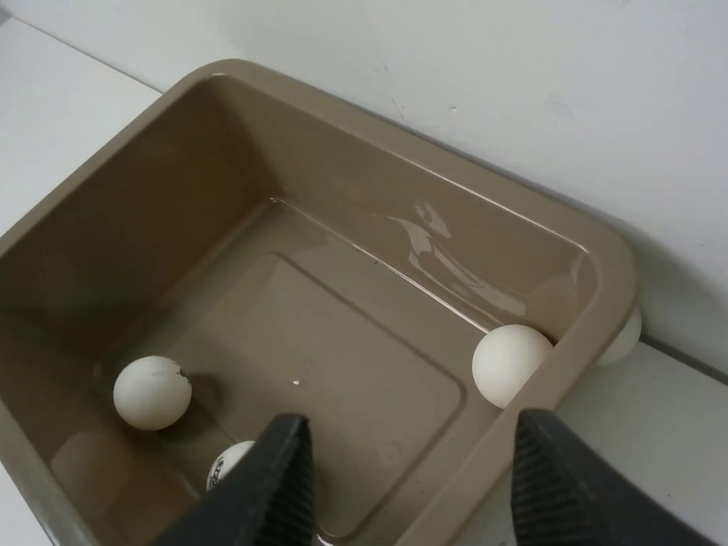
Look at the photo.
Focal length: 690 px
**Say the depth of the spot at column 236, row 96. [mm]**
about 403 millimetres

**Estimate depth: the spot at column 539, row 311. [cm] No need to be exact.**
about 31 centimetres

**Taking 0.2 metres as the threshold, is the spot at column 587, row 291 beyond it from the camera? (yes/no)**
yes

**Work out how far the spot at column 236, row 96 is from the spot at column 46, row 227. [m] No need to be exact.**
about 0.13 metres

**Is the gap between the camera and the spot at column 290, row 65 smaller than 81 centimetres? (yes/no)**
yes

